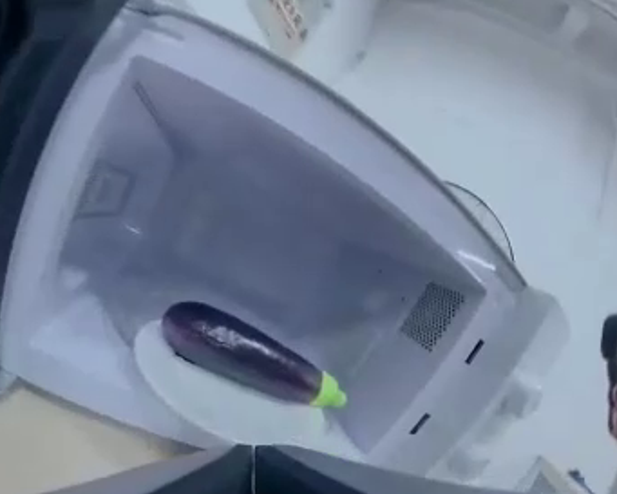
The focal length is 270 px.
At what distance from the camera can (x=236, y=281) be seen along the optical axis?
404 millimetres

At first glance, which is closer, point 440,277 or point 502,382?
point 502,382

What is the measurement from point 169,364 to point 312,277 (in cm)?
30.5

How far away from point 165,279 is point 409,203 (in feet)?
1.020

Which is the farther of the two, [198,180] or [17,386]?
[198,180]

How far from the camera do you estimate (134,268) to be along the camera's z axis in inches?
11.98

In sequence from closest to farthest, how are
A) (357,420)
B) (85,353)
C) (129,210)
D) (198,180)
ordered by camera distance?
(85,353)
(357,420)
(129,210)
(198,180)

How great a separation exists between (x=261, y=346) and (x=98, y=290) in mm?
174

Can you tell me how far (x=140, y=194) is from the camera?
308 millimetres

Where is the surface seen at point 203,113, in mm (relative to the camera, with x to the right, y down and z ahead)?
(-62, -87, 163)

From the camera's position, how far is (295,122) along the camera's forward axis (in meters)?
0.143

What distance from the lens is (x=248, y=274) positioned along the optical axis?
409 millimetres

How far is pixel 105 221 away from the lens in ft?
0.821

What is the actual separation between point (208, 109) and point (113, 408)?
0.199 m

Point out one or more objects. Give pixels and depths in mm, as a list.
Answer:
- eggplant [239, 351]: 169 mm

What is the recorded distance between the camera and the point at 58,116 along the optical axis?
95mm

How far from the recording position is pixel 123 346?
162 mm

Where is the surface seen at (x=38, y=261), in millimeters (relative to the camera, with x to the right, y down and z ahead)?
(-145, -1, 106)
